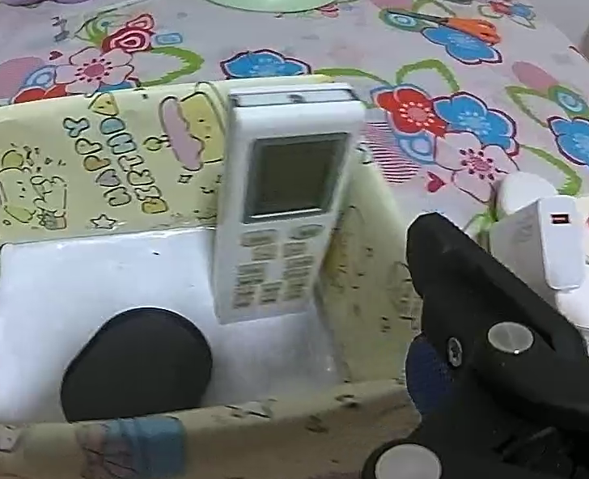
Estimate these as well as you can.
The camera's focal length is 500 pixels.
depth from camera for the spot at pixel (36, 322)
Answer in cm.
about 22.6 cm
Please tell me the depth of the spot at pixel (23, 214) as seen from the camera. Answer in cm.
about 23.1 cm
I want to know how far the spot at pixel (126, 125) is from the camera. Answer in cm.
about 21.1 cm
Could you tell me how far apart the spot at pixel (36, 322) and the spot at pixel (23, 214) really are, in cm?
about 5.7 cm
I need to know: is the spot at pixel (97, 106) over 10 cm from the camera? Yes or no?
yes
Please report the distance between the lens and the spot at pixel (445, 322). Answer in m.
about 0.082 m
